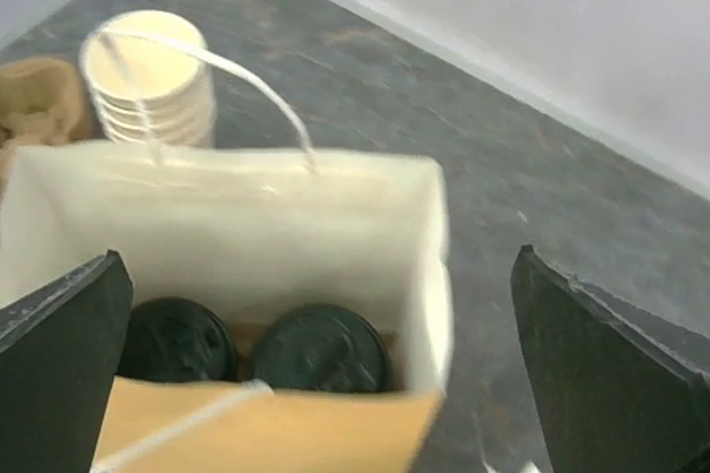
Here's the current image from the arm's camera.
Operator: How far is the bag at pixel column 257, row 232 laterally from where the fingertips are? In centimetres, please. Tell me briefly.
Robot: Should be 3.8 cm to the left.
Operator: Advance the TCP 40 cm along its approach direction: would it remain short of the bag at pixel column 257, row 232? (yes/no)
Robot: No
